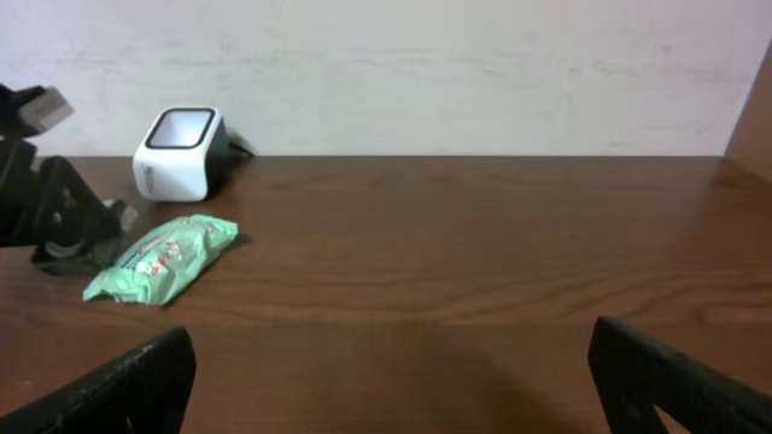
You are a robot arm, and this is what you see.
Q1. Along the line the hand is pointing, how far ahead of the fingertips does the mint-green packet lie in inches? Format: JSON
A1. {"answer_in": 8.8}

Q2. how far left or right do the fingers have to go to be in line with the mint-green packet
In inches, please. Format: JSON Positive means right.
A2. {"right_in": -7.4}

